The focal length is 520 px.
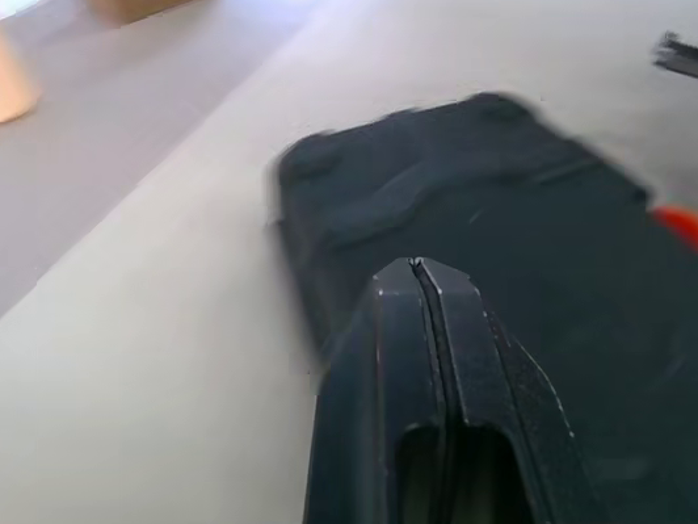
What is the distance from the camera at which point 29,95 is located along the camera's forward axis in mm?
393

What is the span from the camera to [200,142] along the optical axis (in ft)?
1.06

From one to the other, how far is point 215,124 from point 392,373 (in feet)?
1.01

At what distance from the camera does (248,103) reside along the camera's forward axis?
0.35 meters

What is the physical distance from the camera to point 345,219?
0.627 feet

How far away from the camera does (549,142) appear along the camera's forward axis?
21.4 centimetres

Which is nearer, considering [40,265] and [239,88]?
[40,265]

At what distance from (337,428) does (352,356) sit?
0.033 feet

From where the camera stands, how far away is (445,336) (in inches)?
2.64

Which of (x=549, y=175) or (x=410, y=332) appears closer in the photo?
(x=410, y=332)

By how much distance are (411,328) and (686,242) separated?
14.7 centimetres

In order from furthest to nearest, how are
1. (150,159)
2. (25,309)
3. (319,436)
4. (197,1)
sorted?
(197,1)
(150,159)
(25,309)
(319,436)

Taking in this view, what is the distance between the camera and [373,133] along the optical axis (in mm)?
226

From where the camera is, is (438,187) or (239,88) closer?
(438,187)

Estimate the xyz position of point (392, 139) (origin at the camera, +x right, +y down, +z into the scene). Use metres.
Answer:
(0.019, -0.052, 0.221)

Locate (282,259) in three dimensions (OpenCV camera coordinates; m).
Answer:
(-0.030, -0.001, 0.237)

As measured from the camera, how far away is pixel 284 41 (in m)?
0.42

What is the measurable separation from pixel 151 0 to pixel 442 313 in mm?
551

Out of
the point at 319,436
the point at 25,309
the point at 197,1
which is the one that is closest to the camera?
the point at 319,436

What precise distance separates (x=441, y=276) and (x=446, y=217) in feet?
0.37

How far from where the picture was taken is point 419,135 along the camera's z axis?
22.2cm

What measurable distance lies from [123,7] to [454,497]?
1.872 feet

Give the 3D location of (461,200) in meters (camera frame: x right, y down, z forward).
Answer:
(0.042, -0.023, 0.193)
